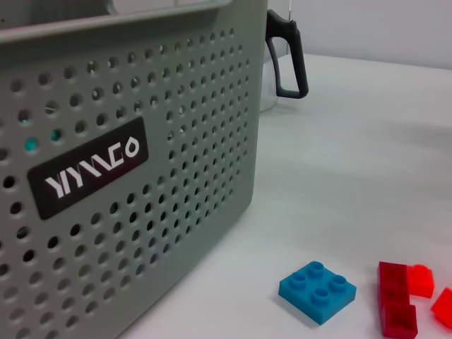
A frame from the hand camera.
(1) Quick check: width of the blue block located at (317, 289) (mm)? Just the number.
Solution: 33
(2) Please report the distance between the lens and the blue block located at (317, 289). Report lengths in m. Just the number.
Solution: 0.244
